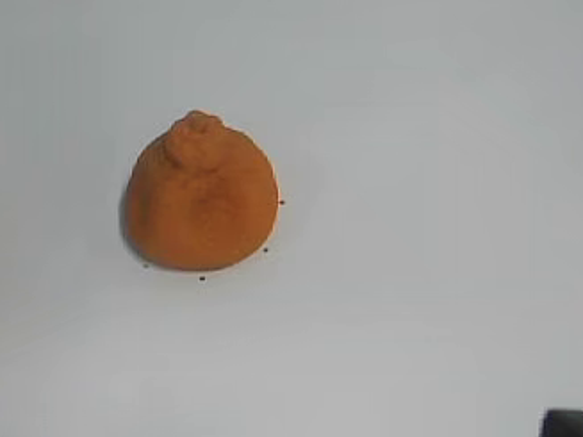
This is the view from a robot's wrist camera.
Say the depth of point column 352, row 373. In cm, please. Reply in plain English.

The depth of point column 352, row 373 is 42.6 cm.

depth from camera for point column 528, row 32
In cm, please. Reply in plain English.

The range from the camera to point column 528, row 32 is 60.9 cm.

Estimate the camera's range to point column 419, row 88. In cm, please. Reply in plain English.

Point column 419, row 88 has a depth from the camera of 57.4 cm.

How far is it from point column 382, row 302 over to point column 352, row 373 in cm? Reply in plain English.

The 3D distance between point column 382, row 302 and point column 352, row 373 comes to 4.5 cm.

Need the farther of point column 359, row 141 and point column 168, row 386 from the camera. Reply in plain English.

Comparing how far point column 359, row 141 and point column 168, row 386 are from the camera, the farther is point column 359, row 141.

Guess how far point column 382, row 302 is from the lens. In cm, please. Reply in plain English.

The distance between the lens and point column 382, row 302 is 45.5 cm.

